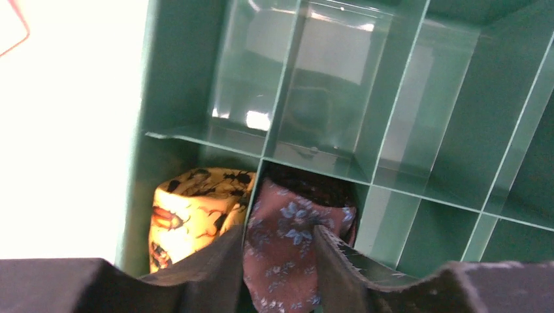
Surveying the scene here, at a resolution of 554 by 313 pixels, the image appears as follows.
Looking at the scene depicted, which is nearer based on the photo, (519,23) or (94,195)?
(519,23)

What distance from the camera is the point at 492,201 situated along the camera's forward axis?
18.3 cm

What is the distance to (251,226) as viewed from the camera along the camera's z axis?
0.151m

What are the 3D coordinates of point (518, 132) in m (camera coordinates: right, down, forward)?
(0.169, -0.020, 0.200)

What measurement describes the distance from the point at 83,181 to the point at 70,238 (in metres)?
0.058

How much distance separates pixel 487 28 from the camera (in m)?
0.183

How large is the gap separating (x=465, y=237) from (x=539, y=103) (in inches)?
4.76

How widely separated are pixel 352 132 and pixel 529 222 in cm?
11.3

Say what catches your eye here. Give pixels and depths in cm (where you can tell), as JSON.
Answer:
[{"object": "green divided tray", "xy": [196, 78], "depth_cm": 18.2}, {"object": "rolled brown-red tie", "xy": [294, 216]}, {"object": "rolled yellow tie", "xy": [190, 208]}]

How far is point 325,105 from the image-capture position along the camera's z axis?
207mm

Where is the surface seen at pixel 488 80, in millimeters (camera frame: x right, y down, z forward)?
(124, -48, 168)

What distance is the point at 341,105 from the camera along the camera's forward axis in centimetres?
20.6

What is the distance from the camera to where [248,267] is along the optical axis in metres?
0.152

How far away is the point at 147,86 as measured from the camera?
13.4 cm

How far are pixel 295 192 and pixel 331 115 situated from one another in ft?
0.272

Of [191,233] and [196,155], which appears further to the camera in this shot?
[196,155]

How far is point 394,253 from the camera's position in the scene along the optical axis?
0.741ft

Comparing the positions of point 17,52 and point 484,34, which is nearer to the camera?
point 484,34
